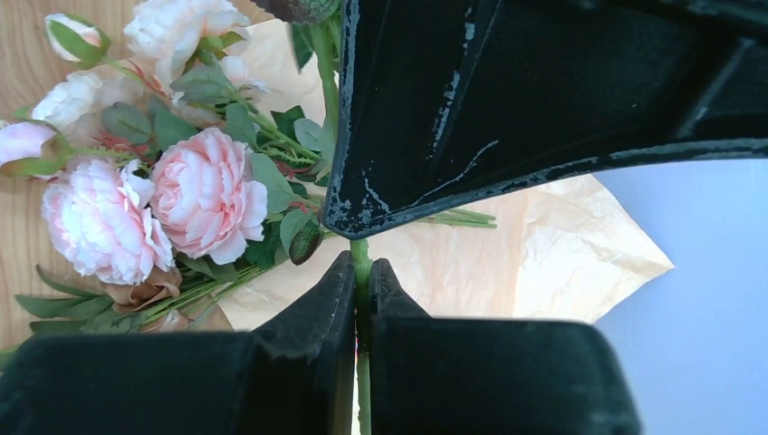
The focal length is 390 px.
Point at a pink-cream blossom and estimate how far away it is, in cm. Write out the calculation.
Pixel: (209, 199)
Endpoints: (182, 141), (239, 256)
Size in the image = √((239 − 182)² + (256 − 141)²) = 128 px
Actual size ≈ 7.3 cm
Depth = focal length × actual size ÷ size in the image = 390 × 7.3 ÷ 128 = 22.2 cm
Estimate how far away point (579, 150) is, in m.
0.07
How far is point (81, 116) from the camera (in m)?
0.20
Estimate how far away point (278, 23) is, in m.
0.35
